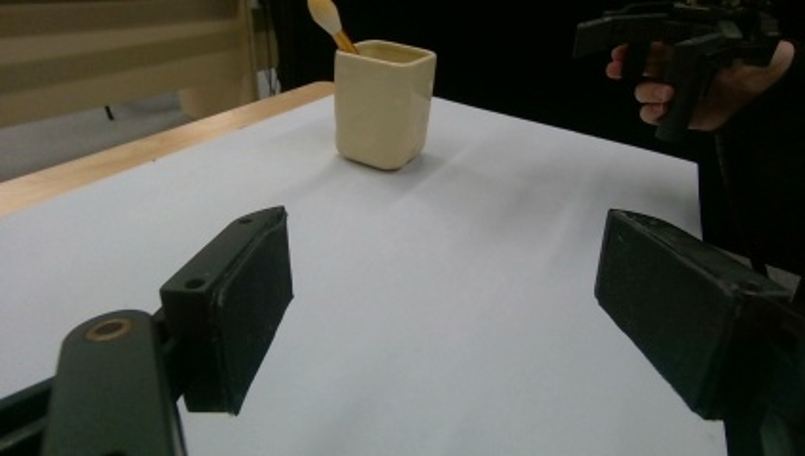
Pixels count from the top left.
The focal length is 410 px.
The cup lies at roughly 0.390 m from the camera.
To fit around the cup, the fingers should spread 0.096 m.
